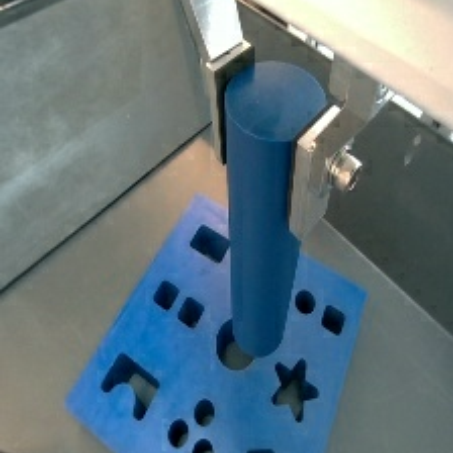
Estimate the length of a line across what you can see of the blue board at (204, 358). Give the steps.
Actual span ≈ 22.6 cm
Opposite edges: (124, 310), (329, 433)
Span in the image = √((329 − 124)² + (433 − 310)²) = 239 px
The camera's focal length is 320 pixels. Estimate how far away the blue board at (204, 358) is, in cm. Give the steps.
Depth = focal length × actual span ÷ span in the image = 320 × 22.6 ÷ 239 = 30.3 cm
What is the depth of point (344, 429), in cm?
33.7
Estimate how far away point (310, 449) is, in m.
0.283
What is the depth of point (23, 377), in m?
0.351
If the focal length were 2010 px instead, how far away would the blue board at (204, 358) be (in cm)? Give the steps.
Depth = focal length × actual span ÷ span in the image = 2010 × 22.6 ÷ 239 = 190.1 cm
